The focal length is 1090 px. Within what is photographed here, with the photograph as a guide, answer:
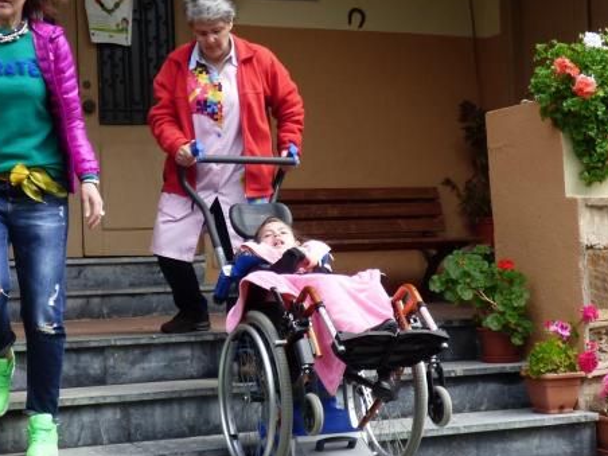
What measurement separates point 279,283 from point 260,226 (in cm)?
52

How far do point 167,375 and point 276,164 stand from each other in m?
0.99

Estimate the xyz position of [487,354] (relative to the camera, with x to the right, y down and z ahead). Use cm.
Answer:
(81, 56, 488)

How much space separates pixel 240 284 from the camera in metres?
3.59

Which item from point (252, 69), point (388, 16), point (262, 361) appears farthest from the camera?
point (388, 16)

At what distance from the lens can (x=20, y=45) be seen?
12.1 feet

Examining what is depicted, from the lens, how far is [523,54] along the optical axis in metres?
7.66

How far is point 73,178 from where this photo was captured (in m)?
3.78

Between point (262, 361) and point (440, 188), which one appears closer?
point (262, 361)

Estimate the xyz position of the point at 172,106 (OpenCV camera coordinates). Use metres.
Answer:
(-0.55, -0.50, 4.55)

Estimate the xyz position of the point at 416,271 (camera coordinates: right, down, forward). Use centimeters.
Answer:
(75, 29, 738)

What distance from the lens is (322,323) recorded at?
3.35 meters

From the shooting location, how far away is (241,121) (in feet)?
14.7

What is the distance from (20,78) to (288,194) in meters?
3.49

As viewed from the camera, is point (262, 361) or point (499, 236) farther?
point (499, 236)

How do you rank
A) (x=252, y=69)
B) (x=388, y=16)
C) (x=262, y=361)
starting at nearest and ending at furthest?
(x=262, y=361) → (x=252, y=69) → (x=388, y=16)

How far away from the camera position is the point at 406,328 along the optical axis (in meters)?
3.41

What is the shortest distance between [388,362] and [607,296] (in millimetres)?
1701

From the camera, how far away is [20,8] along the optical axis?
3.69m

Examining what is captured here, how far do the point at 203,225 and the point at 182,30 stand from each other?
2.66 meters

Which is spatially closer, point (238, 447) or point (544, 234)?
point (238, 447)

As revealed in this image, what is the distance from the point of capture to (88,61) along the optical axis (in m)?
6.67

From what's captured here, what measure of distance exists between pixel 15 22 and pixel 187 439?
1.64 meters
